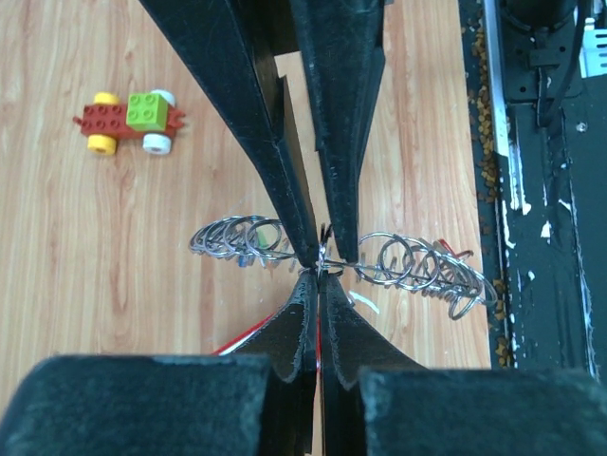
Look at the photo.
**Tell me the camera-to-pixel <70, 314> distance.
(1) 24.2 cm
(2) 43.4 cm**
(2) 43.4 cm

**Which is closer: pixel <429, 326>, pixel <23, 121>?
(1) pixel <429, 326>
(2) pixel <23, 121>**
(1) pixel <429, 326>

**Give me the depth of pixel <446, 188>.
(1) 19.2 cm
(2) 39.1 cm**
(2) 39.1 cm

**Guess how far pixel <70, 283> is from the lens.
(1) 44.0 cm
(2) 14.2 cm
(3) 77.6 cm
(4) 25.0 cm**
(1) 44.0 cm

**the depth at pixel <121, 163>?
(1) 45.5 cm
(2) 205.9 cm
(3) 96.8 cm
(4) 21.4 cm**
(1) 45.5 cm

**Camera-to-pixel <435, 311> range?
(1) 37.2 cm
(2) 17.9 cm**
(1) 37.2 cm

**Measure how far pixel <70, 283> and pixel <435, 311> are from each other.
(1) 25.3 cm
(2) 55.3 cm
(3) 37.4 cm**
(3) 37.4 cm

